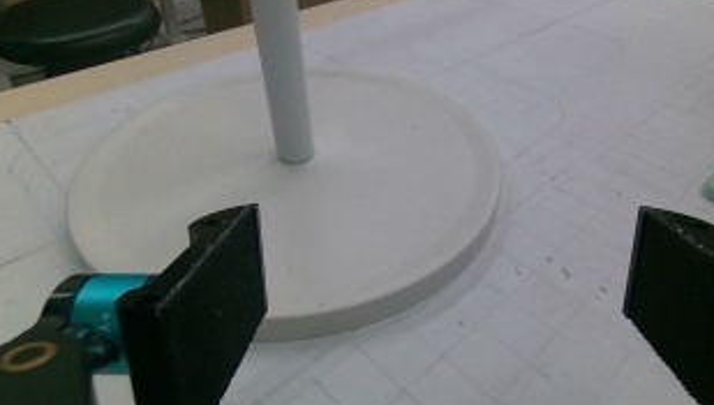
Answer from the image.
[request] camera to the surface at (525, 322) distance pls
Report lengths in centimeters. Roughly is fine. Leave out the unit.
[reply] 19
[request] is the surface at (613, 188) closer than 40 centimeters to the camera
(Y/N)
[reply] Y.
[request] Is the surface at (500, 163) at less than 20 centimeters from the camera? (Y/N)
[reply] N.
